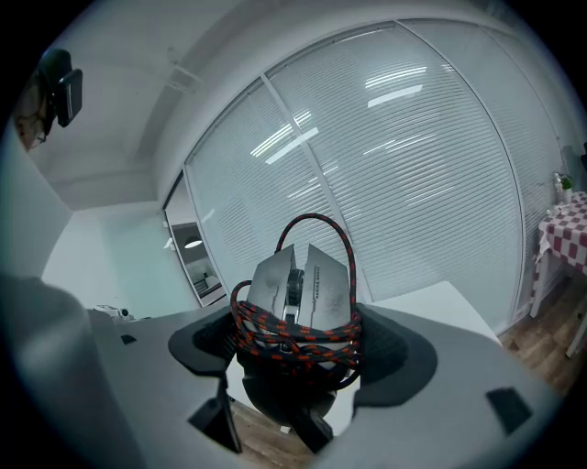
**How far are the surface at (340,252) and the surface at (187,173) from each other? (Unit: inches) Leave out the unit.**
68.5

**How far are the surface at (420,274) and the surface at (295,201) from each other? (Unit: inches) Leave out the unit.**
34.7

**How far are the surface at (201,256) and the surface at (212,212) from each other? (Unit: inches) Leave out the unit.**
140.9

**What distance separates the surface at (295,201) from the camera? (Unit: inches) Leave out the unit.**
33.3

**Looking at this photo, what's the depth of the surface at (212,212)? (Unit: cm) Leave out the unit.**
116.9

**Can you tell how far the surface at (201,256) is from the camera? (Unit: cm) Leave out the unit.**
385.8

